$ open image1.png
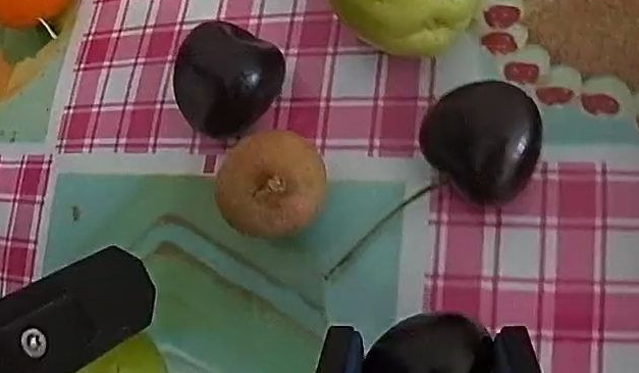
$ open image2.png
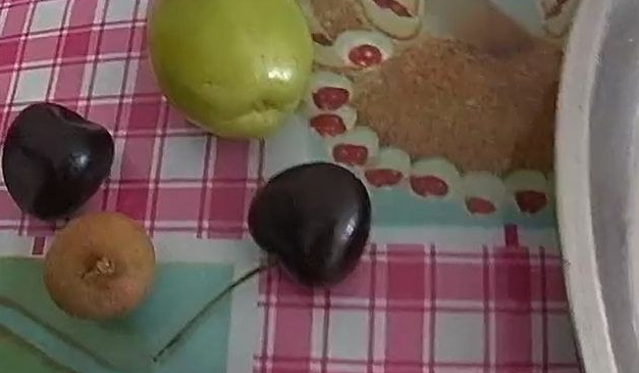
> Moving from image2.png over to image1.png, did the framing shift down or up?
down
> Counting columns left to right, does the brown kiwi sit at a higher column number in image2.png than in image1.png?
no
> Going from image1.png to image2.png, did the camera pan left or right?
right
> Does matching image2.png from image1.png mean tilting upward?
yes
